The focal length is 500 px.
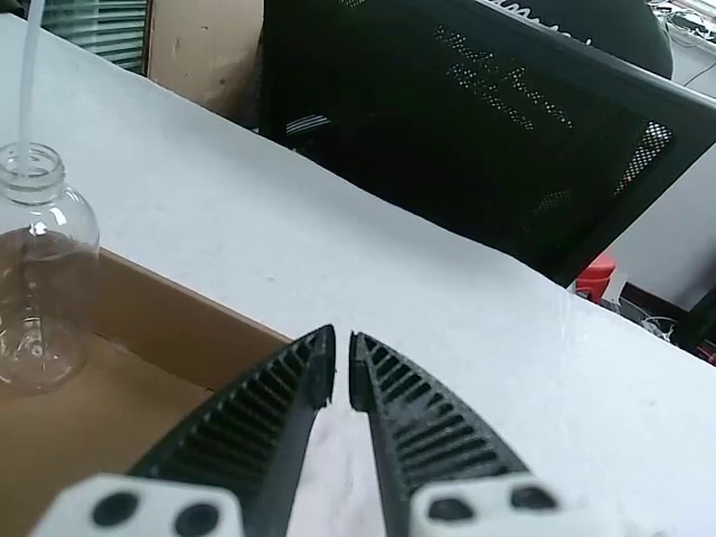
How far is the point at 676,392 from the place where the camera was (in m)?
0.36

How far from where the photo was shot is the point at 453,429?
0.305 feet

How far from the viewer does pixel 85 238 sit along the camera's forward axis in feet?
0.65

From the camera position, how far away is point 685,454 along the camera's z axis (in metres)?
0.31

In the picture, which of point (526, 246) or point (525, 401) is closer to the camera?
point (525, 401)

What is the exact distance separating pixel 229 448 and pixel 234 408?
11 millimetres

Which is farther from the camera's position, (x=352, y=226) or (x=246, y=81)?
(x=246, y=81)

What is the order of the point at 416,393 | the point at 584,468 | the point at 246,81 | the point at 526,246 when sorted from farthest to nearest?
the point at 246,81 → the point at 526,246 → the point at 584,468 → the point at 416,393

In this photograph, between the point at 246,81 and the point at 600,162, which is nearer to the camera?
the point at 600,162

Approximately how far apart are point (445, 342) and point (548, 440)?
0.264ft

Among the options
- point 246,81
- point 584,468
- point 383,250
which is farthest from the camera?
point 246,81

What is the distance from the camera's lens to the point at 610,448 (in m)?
0.29

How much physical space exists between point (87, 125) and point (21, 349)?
234mm

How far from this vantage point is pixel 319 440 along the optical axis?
0.24 metres

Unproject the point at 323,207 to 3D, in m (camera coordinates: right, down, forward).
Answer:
(-0.036, -0.049, 0.400)

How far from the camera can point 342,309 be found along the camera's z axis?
31.5cm

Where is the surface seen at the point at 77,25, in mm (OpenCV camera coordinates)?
(-457, -384, 792)

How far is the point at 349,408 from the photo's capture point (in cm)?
26.0

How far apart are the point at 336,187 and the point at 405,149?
14.0cm

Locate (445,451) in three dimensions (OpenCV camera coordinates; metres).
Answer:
(0.013, 0.031, 0.087)

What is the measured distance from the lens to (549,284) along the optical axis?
16.52 inches

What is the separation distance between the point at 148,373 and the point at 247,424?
162mm

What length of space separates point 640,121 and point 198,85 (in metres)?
0.81
